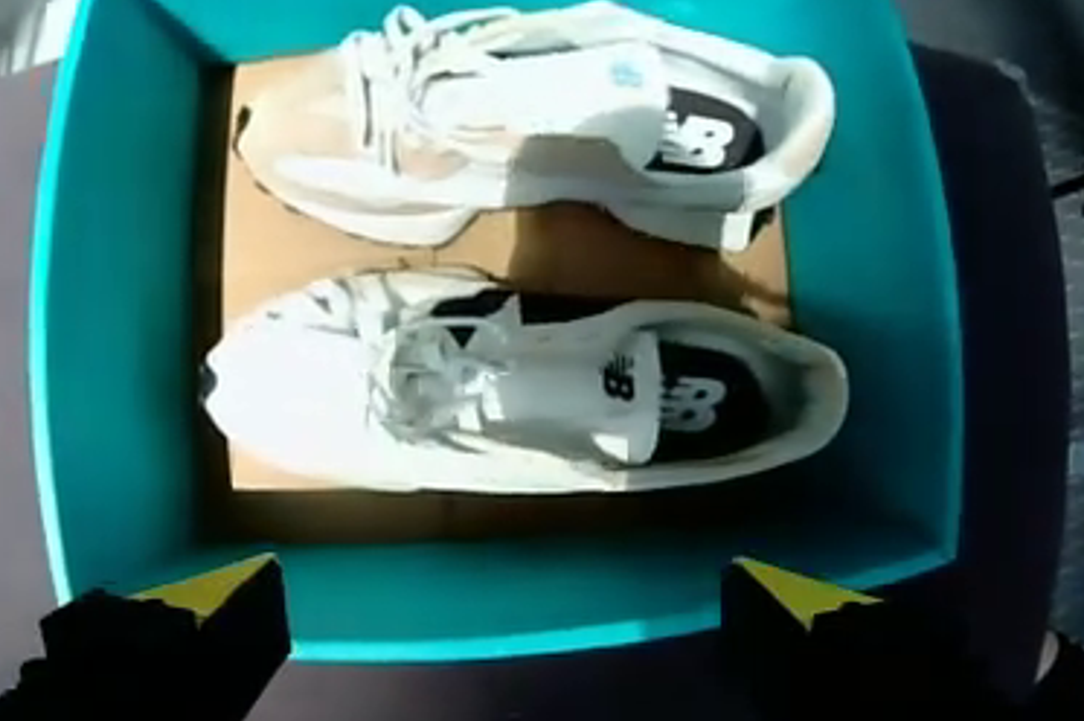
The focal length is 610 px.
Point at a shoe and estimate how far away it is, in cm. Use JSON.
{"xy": [385, 379], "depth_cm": 23.6}
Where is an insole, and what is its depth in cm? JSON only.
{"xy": [713, 408], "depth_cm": 28.9}
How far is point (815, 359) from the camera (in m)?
0.23
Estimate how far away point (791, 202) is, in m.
0.33
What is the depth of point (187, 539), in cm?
28.8
